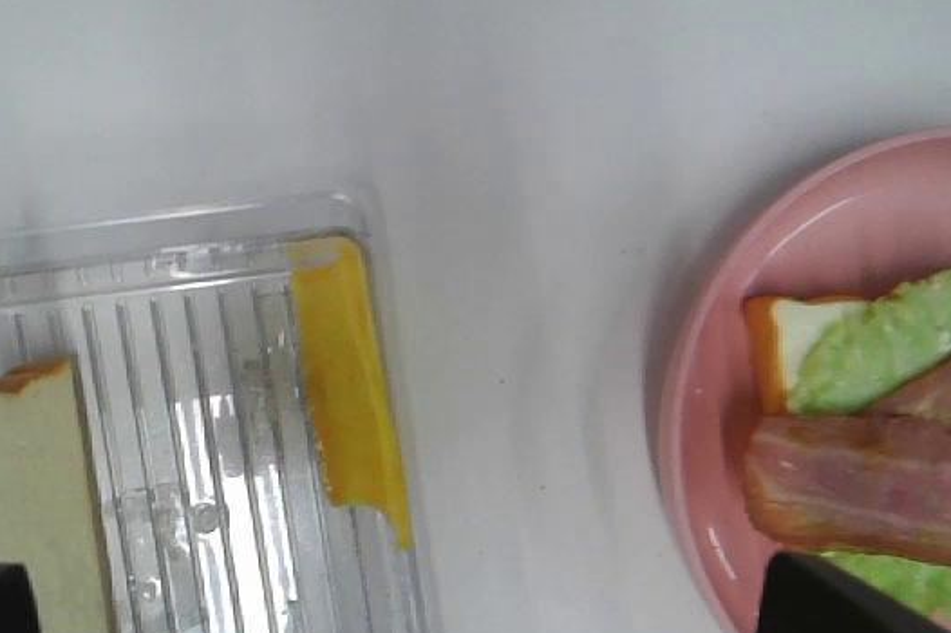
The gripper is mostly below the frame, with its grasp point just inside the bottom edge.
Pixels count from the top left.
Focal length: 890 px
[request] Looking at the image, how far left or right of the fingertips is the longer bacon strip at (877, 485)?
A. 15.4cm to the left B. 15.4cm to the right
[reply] B. 15.4cm to the right
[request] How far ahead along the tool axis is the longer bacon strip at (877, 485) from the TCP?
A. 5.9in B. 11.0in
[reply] A. 5.9in
